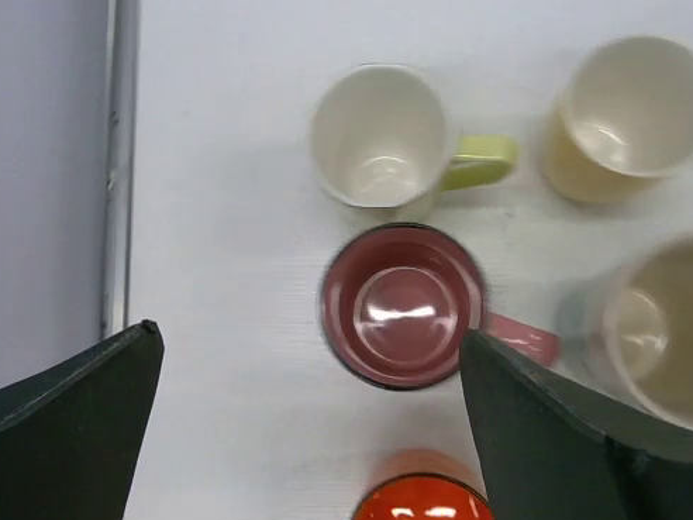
[request] What's the depth of the yellow mug @ x=631, y=113 in this frame?
[reply] 14.2 inches, roughly.
[request] how far away is the green handle @ x=483, y=161 from the camera in this shot
[reply] 12.1 inches, roughly.
[request] Quick one: depth of point x=279, y=6?
[reply] 17.4 inches.
[request] How far away does point x=471, y=312 sit from the point where this was shot?
[reply] 11.0 inches from the camera.
[request] Estimate, in the real 3D scene, the distance from the green handle @ x=483, y=161 to point x=279, y=6.
[reply] The distance is about 9.3 inches.
[request] Which of these two is further from the camera: point x=426, y=106, point x=573, y=403?
[reply] Point x=426, y=106 is the farther one.
[request] Depth to point x=612, y=48, please.
[reply] That's 12.0 inches.
[request] What distance separates point x=635, y=72 from the camera?
[reply] It's 12.6 inches away.
